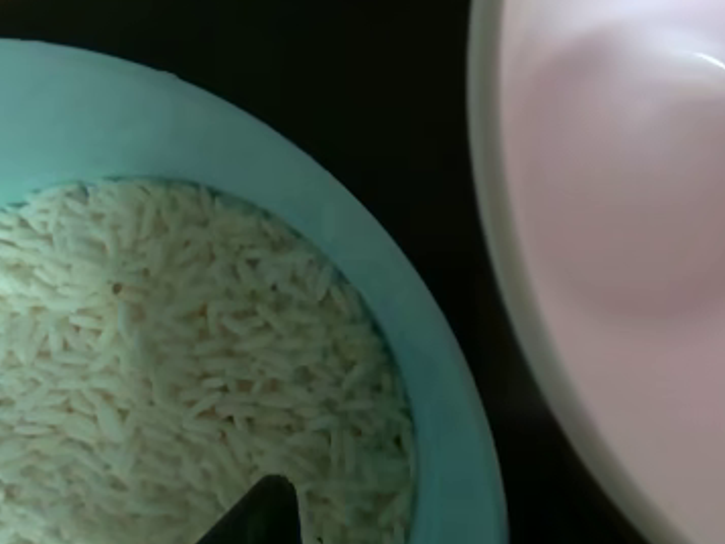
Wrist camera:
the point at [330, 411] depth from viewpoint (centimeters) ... 11.4
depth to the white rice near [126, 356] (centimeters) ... 11.9
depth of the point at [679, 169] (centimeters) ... 11.4
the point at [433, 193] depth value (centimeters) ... 11.8
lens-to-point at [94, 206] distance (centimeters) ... 11.9
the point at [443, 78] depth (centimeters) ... 11.7
